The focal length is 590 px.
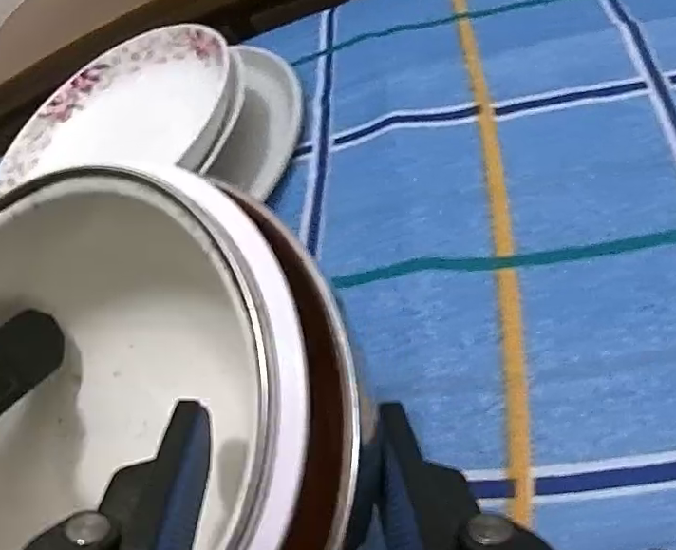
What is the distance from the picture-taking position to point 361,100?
0.911 ft

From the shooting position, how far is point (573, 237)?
195mm

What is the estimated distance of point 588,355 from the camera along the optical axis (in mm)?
171

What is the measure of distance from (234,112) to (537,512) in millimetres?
208

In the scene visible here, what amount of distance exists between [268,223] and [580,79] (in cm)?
18.6

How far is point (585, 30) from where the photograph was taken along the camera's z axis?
245 mm

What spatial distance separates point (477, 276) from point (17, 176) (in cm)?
28.4

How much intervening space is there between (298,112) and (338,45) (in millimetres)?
64

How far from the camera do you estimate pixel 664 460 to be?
144mm

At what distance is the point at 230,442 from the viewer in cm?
13.2

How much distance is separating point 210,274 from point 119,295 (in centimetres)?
3.3

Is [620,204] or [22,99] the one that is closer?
[620,204]

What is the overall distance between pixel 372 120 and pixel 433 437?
152 mm

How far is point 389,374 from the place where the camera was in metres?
0.194

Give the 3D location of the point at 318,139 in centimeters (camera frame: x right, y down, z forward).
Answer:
(-0.9, -6.5, 27.5)

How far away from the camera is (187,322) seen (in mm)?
142

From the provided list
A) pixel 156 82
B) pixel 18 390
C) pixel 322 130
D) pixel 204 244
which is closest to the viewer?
pixel 204 244

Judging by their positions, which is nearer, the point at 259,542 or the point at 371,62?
the point at 259,542

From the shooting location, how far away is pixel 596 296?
0.180m

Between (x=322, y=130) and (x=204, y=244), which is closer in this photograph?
(x=204, y=244)

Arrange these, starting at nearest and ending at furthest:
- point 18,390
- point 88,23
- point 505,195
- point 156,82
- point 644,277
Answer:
point 18,390, point 644,277, point 505,195, point 156,82, point 88,23

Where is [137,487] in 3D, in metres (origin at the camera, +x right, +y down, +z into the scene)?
(-0.032, 0.035, 0.087)

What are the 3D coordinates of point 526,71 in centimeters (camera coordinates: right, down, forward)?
(8.8, -9.2, 24.6)
